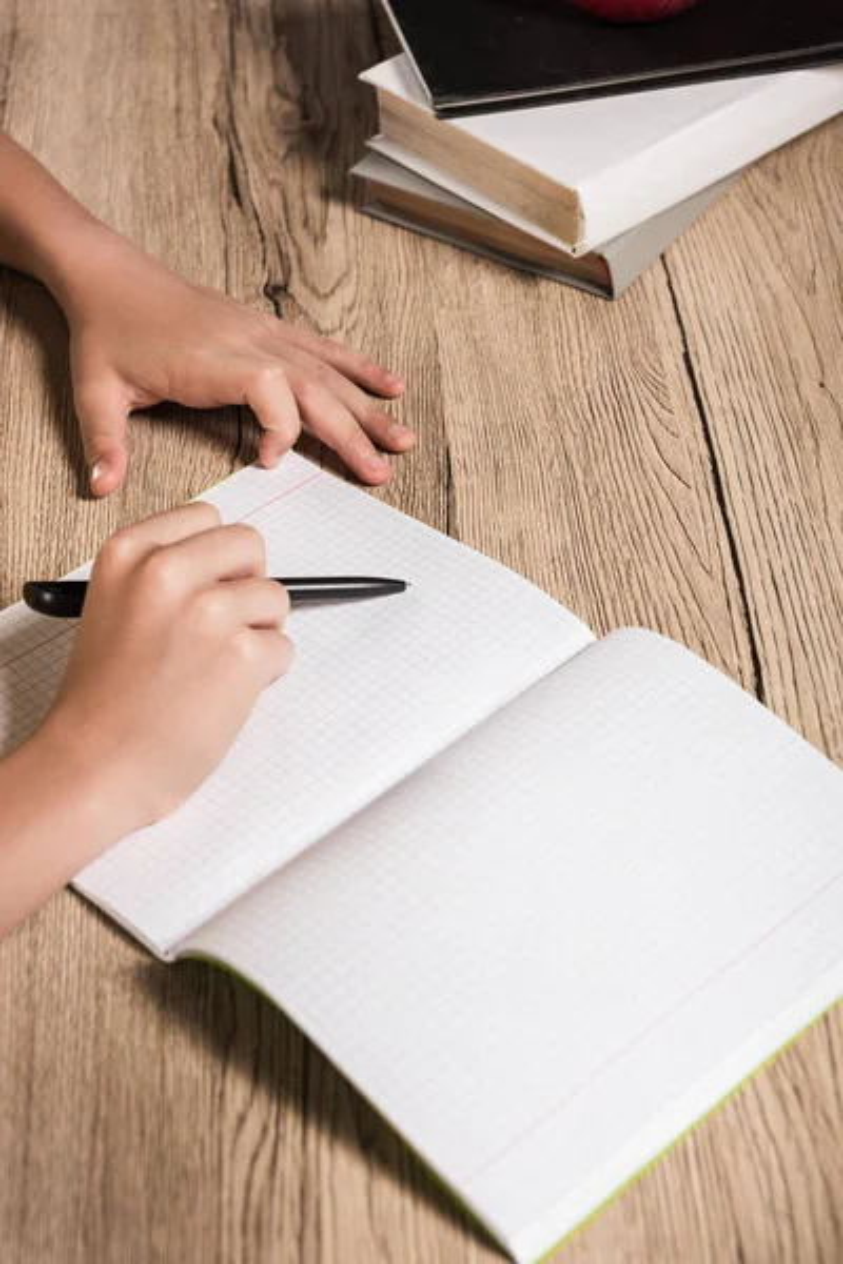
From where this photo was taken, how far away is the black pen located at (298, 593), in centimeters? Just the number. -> 90.2
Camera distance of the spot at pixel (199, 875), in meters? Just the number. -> 0.830
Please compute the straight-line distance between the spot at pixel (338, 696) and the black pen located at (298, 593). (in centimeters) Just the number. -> 4.7
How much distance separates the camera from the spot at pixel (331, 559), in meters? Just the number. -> 0.936
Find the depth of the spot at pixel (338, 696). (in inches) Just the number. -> 34.7
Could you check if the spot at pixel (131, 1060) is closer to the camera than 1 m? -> Yes.
